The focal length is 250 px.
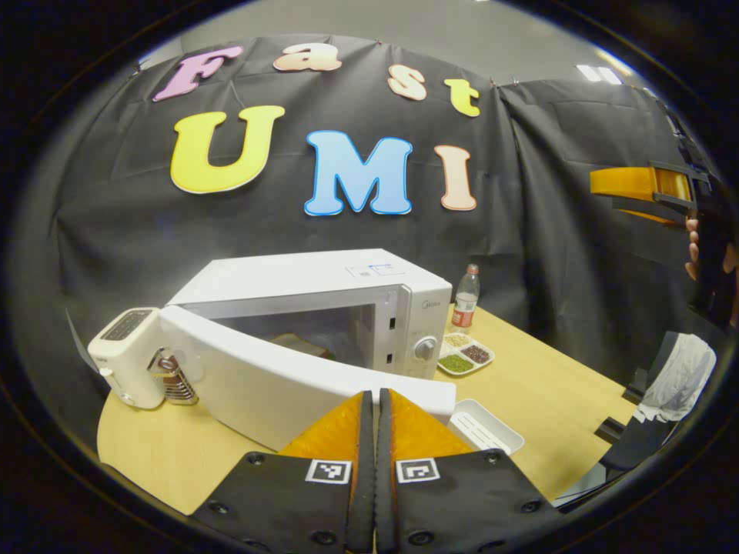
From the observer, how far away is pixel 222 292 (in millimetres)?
311

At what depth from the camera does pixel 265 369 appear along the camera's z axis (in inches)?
6.37

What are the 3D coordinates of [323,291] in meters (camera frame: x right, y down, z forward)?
(-0.063, 0.022, 0.335)

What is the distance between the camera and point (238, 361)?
0.561 feet

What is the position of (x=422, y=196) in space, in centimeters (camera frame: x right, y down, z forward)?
(18.6, -32.6, 82.0)

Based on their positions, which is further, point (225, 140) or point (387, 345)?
point (225, 140)

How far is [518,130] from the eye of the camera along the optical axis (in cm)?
85.3

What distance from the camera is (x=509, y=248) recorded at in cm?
96.4

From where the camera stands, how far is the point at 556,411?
1.115 ft

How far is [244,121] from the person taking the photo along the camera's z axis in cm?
52.7

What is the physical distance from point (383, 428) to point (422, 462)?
0.034m

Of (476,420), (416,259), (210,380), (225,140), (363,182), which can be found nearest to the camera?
(210,380)

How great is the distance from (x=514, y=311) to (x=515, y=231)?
42.7 cm

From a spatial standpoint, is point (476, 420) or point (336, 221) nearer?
point (476, 420)

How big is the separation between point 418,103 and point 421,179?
1.261 feet

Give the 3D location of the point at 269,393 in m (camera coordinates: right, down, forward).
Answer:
(-0.086, 0.112, 0.174)

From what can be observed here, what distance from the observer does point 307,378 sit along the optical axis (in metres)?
0.153

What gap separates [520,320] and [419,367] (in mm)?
893

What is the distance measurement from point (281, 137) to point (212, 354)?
2.302 ft

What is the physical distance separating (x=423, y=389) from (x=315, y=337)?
0.443 metres

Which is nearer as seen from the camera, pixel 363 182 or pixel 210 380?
pixel 210 380

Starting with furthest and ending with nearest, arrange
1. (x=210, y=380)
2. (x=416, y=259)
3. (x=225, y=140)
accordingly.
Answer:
(x=416, y=259), (x=225, y=140), (x=210, y=380)

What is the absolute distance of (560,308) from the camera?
32.63 inches
